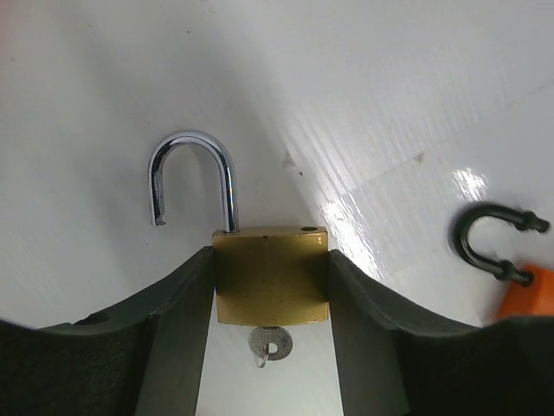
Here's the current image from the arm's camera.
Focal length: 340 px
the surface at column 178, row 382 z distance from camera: 9.1 cm.
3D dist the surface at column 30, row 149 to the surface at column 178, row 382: 12.1 cm.
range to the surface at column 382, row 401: 7.3 cm.
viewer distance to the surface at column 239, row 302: 14.0 cm.
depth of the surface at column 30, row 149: 14.4 cm.
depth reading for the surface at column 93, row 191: 14.9 cm.
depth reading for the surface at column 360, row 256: 16.0 cm.
